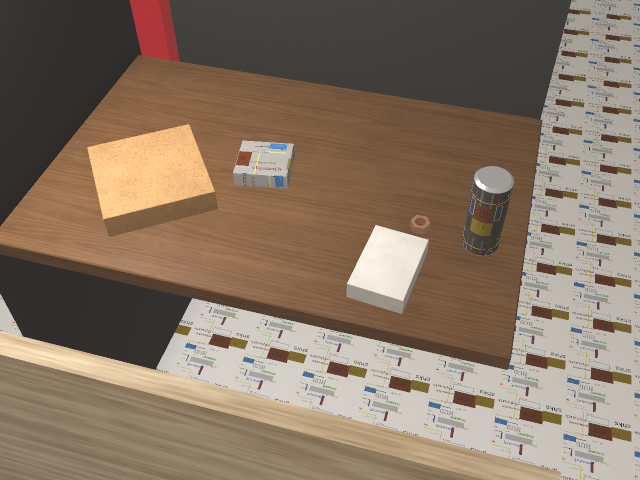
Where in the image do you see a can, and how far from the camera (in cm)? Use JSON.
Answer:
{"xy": [487, 210], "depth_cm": 99.1}

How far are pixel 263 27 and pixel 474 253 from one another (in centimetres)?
74.9

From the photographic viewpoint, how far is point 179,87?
135.5 centimetres

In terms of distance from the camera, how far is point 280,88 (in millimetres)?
1349

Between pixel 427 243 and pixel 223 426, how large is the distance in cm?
55.4

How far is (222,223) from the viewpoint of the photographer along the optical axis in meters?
1.115

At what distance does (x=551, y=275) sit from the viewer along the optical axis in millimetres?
2025

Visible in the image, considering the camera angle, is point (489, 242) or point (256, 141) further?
point (256, 141)

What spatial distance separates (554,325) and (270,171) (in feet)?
3.534

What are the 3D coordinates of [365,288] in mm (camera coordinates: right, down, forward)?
(61, 65, 987)

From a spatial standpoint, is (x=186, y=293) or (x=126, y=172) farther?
(x=126, y=172)

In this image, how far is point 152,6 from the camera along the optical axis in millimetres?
2204

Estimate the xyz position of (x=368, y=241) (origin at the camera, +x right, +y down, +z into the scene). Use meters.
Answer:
(0.069, 0.002, 1.045)

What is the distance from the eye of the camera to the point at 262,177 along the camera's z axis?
1.153 m

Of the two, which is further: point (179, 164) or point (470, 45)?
point (470, 45)

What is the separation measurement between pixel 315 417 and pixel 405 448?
68 mm

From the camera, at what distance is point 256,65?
5.285 feet

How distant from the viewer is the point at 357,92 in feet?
4.389
